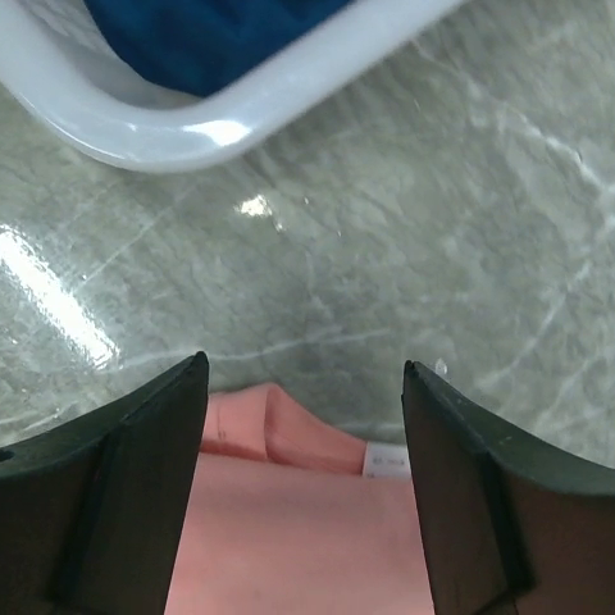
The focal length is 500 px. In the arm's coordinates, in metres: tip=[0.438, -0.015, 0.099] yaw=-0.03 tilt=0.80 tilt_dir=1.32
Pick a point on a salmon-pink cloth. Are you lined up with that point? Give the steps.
Salmon-pink cloth: pixel (291, 534)
Where the gripper would land, going straight down: (273, 329)
Gap right in the image: about 0.002 m
Gap up in the image: about -0.077 m
Image right, in the arm's axes = (cos(yaw), sin(yaw)) = (cos(-0.03), sin(-0.03)) = (1.000, -0.030)
Image up, in the arm's axes = (-sin(yaw), cos(yaw)) = (0.030, 1.000)
Move = gap right * image right + gap up * image up = 0.002 * (1.000, -0.030) + (-0.077) * (0.030, 1.000) = (0.000, -0.077) m
Target = tip + move = (0.438, -0.015) + (0.000, -0.077) = (0.438, -0.092) m
Distance to move = sqrt(0.000^2 + (-0.077)^2) = 0.077 m
Lined up (within 0.02 m)? 0.077 >= 0.02, so no
